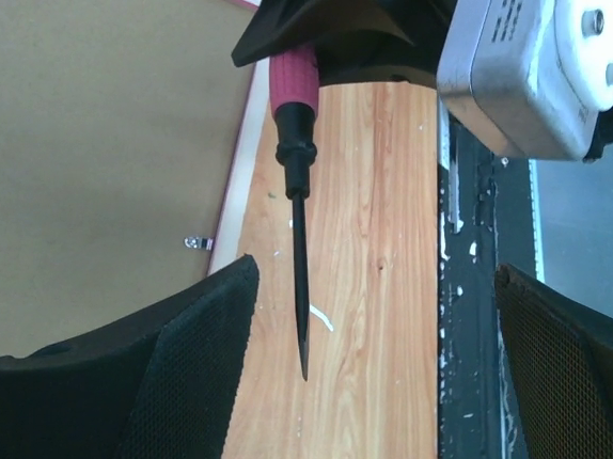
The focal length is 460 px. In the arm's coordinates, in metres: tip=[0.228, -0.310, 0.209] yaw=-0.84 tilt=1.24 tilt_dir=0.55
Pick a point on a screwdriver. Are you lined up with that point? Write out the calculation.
Screwdriver: at (292, 66)
Going straight down, the gripper lands at: (244, 313)
Offset right in the picture ~ -0.024 m, ignoring height (the point only appears right of the landing spot because of the viewpoint)
Offset up in the picture ~ 0.087 m
Picture right, in the arm's axes = (cos(yaw), sin(yaw)) = (cos(-0.84), sin(-0.84)) = (0.667, -0.745)
Picture up, in the arm's axes = (-sin(yaw), cos(yaw)) = (0.745, 0.667)
Move = offset right * picture right + offset up * picture up = -0.024 * (0.667, -0.745) + 0.087 * (0.745, 0.667) = (0.049, 0.076) m
Target = tip + move = (0.228, -0.310) + (0.049, 0.076) = (0.277, -0.234) m
Distance to move = sqrt(0.049**2 + 0.076**2) = 0.090 m
Lined up (within 0.02 m)? 0.090 >= 0.02, so no
